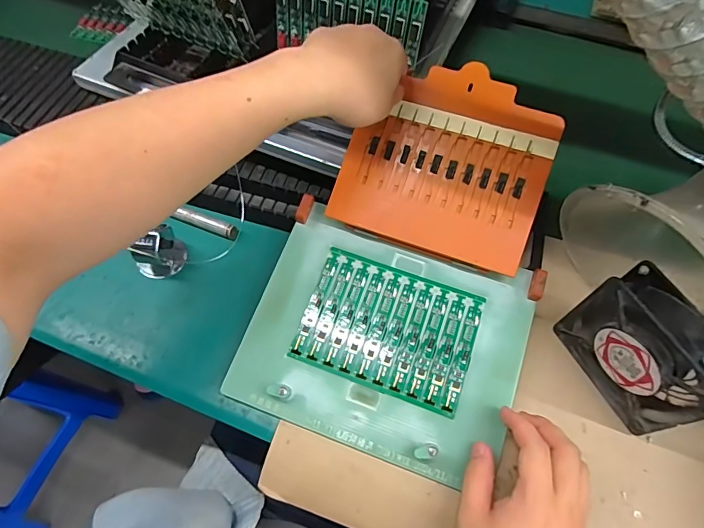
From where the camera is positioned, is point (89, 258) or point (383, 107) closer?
point (89, 258)

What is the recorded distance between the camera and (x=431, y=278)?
1.477ft

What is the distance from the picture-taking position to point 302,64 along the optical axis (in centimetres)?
31.8

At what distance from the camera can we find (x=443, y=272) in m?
0.451

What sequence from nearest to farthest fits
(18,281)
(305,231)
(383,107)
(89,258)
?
(18,281), (89,258), (383,107), (305,231)

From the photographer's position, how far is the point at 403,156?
451 millimetres

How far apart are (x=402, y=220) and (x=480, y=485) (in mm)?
246

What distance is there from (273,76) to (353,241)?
19.4 centimetres

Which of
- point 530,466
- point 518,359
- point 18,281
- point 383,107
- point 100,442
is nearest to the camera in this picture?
point 18,281

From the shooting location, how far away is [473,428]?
39.3cm

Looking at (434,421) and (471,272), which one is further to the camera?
(471,272)

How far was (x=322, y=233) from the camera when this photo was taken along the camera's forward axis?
466mm

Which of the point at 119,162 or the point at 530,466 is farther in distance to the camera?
the point at 530,466

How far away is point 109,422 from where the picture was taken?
1.081 meters

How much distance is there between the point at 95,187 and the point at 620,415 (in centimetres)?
47.8

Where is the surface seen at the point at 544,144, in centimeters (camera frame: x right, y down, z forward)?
(18.8, -11.7, 43.3)

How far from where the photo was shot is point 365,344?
424mm

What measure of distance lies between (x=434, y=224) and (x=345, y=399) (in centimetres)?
19.1

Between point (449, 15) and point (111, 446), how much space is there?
1159 millimetres

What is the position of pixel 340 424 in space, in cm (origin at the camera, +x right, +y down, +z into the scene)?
(-1.0, 14.7, 40.0)

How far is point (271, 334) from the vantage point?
0.430 metres

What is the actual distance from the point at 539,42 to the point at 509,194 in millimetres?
478

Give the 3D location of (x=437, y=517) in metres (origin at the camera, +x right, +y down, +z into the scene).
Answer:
(0.074, 0.217, 0.377)
